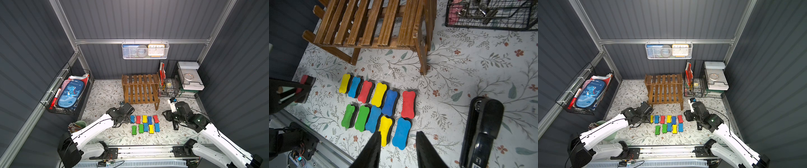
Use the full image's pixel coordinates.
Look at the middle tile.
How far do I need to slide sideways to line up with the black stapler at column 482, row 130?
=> Right 6.1 in
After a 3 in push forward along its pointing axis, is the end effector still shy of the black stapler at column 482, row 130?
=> No
